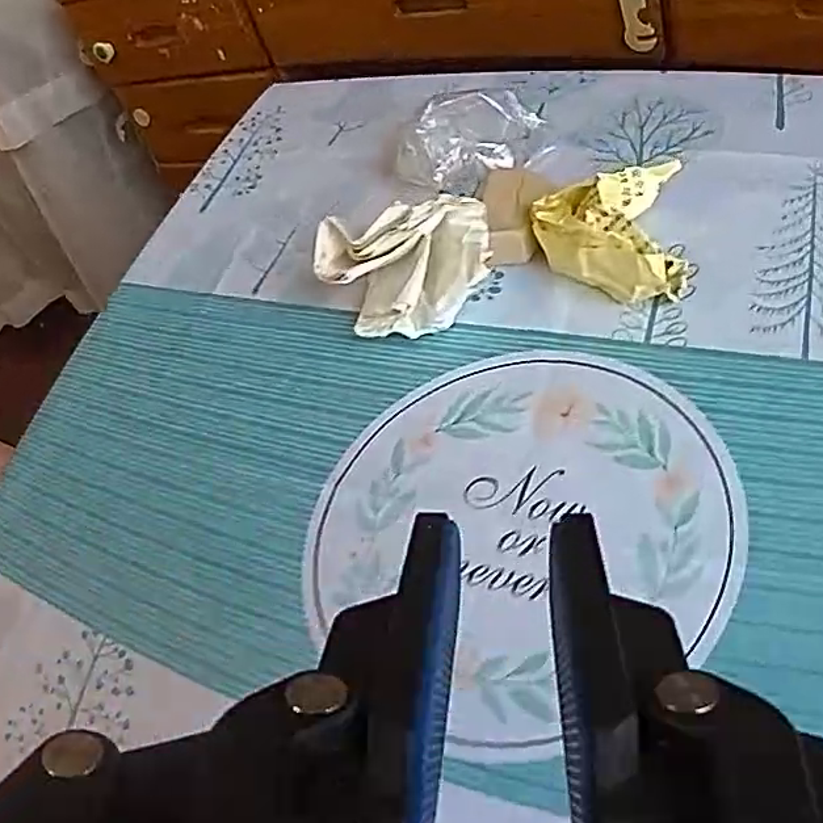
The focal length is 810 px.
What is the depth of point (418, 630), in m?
0.088
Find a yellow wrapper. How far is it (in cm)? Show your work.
Location: (590, 230)
Edge pixels: (603, 174), (619, 302)
Size in pixels = √((619 - 603)² + (302 - 174)²) = 129 px
Actual size ≈ 6.7 cm
Distance = focal length × actual size / size in pixels = 810 × 6.7 / 129 = 42.1 cm
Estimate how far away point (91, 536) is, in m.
0.408
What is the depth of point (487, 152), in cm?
48.8
